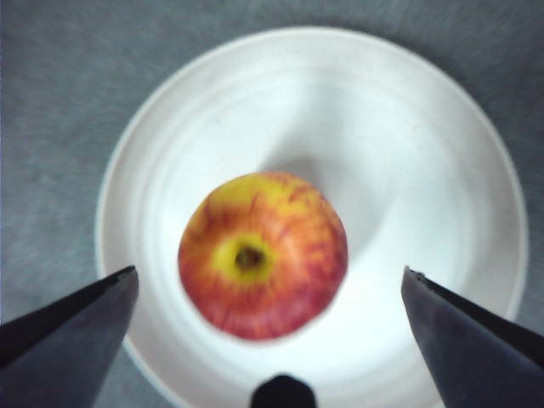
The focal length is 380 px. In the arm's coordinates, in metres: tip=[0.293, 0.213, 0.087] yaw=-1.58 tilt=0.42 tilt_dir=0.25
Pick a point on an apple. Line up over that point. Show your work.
Apple: pixel (263, 254)
Where the gripper would land: (280, 274)
Error right in the picture ≈ -0.006 m
Error up in the picture ≈ 0.007 m
Picture right, in the arm's axes = (cos(yaw), sin(yaw)) = (cos(-1.58), sin(-1.58)) = (-0.009, -1.000)
Picture up, in the arm's axes = (-sin(yaw), cos(yaw)) = (1.000, -0.009)
Move = error right × picture right + error up × picture up = -0.006 × (-0.009, -1.000) + 0.007 × (1.000, -0.009) = (0.007, 0.006) m
Goal = tip + move = (0.293, 0.213) + (0.007, 0.006) = (0.300, 0.219) m
Distance to move = √(0.007² + 0.006²) = 0.009 m
Lined up already (within 0.02 m)? 0.009 < 0.02, so yes
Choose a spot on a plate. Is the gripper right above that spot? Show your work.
Plate: pixel (338, 108)
Where the gripper would land: (280, 274)
Error right in the picture ≈ 0.023 m
Error up in the picture ≈ 0.077 m
Picture right, in the arm's axes = (cos(yaw), sin(yaw)) = (cos(-1.58), sin(-1.58)) = (-0.009, -1.000)
Picture up, in the arm's axes = (-sin(yaw), cos(yaw)) = (1.000, -0.009)
Move = error right × picture right + error up × picture up = 0.023 × (-0.009, -1.000) + 0.077 × (1.000, -0.009) = (0.077, -0.024) m
Goal = tip + move = (0.293, 0.213) + (0.077, -0.024) = (0.370, 0.189) m
Distance to move = √(0.077² + (-0.024)²) = 0.081 m
Lined up (within 0.02 m)? 0.081 ≥ 0.02, so no
